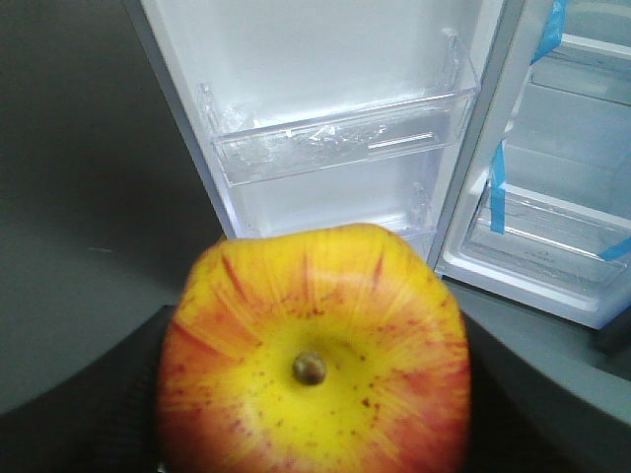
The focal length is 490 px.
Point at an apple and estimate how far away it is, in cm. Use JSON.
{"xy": [316, 350], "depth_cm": 9.6}
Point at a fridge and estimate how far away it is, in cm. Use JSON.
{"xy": [463, 125], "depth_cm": 52.8}
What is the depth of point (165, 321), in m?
0.100
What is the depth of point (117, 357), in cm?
8.8
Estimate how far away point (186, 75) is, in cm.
44.9
